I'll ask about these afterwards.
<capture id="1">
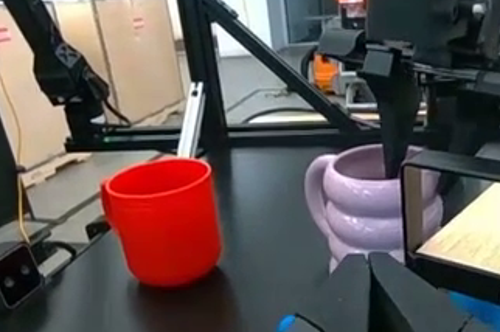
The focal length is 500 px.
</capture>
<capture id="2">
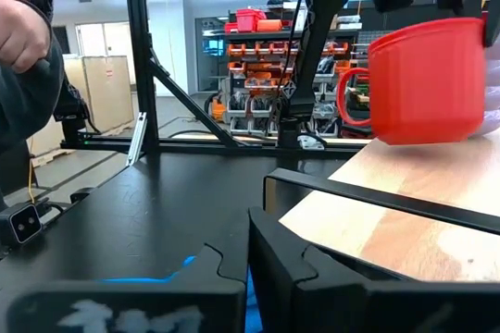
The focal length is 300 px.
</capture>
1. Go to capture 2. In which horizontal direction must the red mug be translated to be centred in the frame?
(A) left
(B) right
(A) left
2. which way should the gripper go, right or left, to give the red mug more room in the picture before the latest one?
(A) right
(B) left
(A) right
